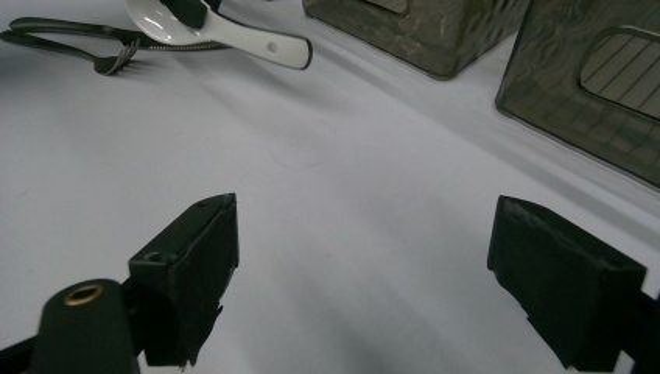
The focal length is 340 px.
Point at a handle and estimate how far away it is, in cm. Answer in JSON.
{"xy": [282, 49], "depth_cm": 19.4}
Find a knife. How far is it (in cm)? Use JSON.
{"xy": [35, 25], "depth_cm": 31.0}
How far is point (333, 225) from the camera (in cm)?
16.0
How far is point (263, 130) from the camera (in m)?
0.206
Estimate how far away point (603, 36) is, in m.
0.137
